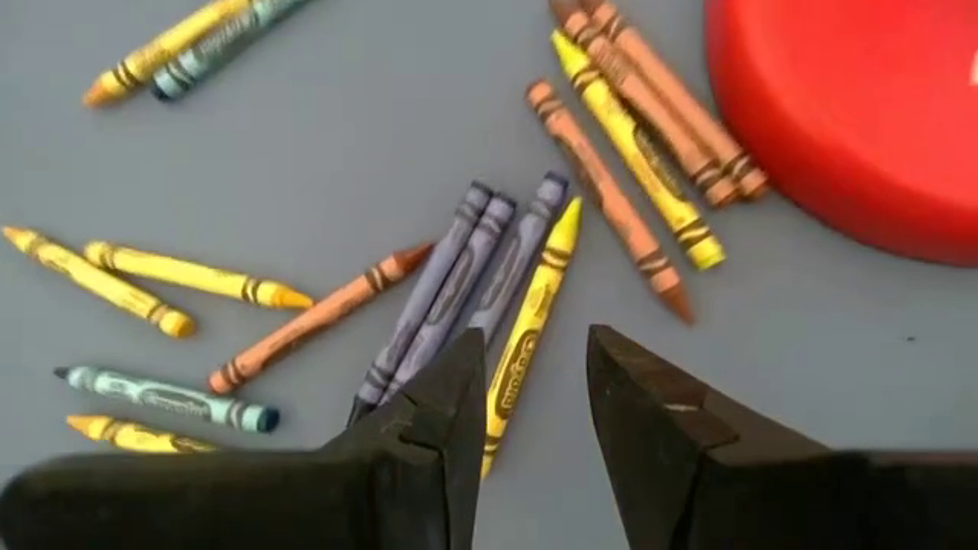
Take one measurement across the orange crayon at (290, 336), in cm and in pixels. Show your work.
Actual size ≈ 9.1 cm
Edges: (211, 388), (433, 243)
Size in pixels = √((433 - 211)² + (388 - 243)²) = 265 px
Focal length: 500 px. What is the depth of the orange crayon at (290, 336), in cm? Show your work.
Depth = focal length · actual size / size in pixels = 500 · 9.1 / 265 = 17.2 cm
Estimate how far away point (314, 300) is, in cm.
17.3
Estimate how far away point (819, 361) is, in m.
0.145
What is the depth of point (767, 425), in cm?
6.6
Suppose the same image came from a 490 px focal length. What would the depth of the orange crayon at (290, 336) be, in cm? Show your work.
Depth = focal length · actual size / size in pixels = 490 · 9.1 / 265 = 16.8 cm
